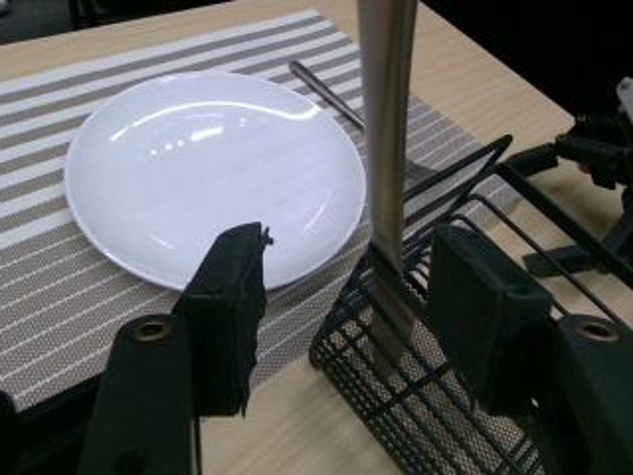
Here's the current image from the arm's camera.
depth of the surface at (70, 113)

That's 31.9 cm.

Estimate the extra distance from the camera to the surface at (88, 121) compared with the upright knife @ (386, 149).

Close to 19.0 cm.

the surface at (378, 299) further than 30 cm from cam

No

